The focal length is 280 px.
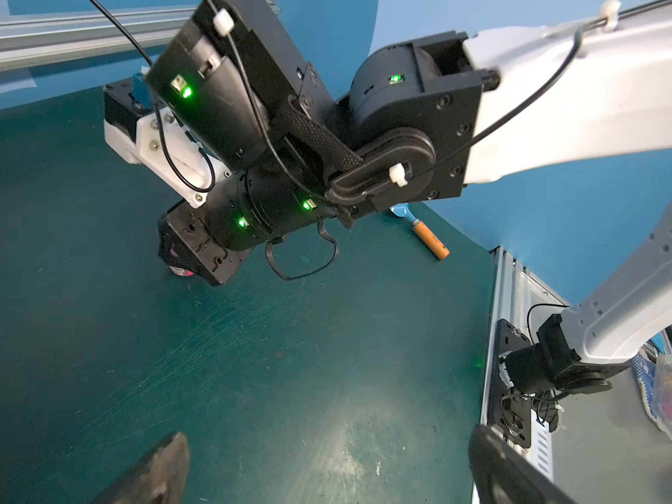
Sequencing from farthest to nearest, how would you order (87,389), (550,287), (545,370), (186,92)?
(550,287), (545,370), (87,389), (186,92)

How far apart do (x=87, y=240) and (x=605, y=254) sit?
865 millimetres

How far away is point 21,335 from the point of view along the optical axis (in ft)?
0.738

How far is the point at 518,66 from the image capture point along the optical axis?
5.37 inches

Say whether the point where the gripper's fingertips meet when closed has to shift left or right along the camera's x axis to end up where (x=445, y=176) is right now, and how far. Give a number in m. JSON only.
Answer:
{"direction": "right", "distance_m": 0.061}

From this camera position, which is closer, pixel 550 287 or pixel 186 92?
pixel 186 92

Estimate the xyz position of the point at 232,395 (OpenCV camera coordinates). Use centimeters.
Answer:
(-10.5, 13.6, 27.1)

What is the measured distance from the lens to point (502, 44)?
0.148 meters

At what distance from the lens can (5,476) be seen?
0.180m

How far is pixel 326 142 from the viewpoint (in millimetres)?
151

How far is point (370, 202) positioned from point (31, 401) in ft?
0.978

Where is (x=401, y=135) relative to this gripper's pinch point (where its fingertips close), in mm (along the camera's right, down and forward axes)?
(35, -110, 51)

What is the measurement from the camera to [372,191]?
156 millimetres

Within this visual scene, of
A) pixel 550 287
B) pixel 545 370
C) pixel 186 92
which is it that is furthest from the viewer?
pixel 550 287

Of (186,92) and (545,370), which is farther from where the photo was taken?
(545,370)

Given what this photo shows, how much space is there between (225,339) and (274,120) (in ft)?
0.752

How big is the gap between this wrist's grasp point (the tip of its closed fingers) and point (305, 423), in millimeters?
229

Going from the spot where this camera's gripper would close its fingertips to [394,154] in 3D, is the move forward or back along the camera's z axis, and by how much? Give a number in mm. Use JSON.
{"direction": "forward", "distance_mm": 52}

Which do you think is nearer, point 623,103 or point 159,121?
point 623,103

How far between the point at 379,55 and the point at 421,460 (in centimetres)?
37.6

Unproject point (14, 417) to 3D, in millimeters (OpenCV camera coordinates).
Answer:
(-247, 118, 197)

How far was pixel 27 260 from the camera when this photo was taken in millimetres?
256

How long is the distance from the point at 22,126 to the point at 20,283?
19.7 centimetres

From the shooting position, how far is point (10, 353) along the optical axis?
0.216m

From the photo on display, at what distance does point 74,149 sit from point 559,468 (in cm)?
77.2

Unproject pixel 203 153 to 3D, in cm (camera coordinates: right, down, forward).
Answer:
(-10.5, -7.1, 22.3)

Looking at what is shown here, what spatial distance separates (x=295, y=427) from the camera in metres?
0.282
